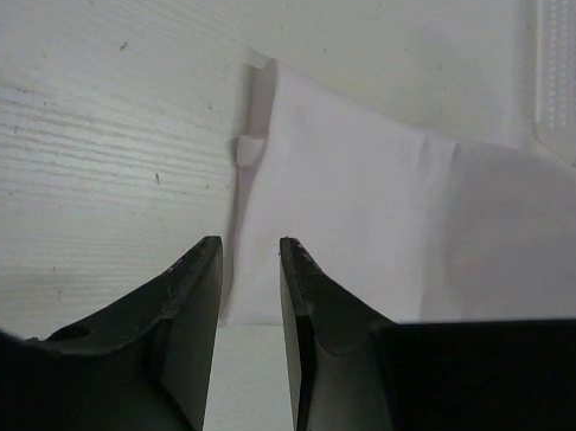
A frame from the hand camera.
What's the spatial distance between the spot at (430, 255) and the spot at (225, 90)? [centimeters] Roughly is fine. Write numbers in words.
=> twenty-four centimetres
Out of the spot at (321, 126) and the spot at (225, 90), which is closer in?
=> the spot at (225, 90)
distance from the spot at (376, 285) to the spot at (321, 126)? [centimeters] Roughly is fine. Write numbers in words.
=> thirteen centimetres
